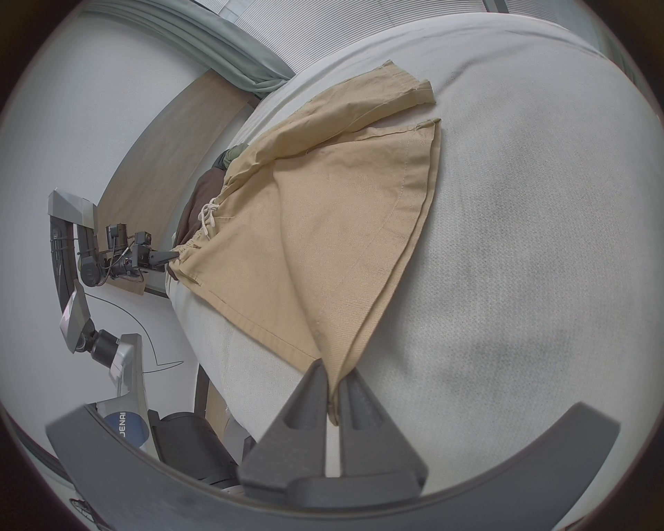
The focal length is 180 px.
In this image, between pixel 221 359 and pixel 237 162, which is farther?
pixel 237 162

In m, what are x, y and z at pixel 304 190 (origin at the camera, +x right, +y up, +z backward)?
(-0.029, 0.079, -0.178)

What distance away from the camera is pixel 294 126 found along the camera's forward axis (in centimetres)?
20.0

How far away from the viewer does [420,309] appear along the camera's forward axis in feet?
0.316

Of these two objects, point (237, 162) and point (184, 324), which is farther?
point (184, 324)

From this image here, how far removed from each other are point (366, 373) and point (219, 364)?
21.1 cm

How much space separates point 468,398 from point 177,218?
3.775 ft

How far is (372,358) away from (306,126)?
10.25 inches

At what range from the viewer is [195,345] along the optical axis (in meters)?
0.271

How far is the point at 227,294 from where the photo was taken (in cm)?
20.0

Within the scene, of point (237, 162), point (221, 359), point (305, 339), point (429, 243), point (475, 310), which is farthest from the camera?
point (237, 162)

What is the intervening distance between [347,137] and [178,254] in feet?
1.282

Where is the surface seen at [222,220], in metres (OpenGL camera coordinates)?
(-0.200, 0.084, -0.293)

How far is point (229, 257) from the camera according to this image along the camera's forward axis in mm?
228

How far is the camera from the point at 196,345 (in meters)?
0.267

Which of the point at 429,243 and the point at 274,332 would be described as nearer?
the point at 429,243

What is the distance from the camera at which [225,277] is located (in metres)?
0.216

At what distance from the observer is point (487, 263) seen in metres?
0.081

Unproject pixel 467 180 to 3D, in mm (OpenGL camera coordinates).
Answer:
(93, 59, -98)

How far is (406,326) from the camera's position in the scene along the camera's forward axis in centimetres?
9.8

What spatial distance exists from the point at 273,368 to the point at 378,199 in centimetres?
16.9

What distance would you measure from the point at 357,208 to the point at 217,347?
10.01 inches

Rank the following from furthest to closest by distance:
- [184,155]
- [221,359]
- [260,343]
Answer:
[184,155]
[221,359]
[260,343]
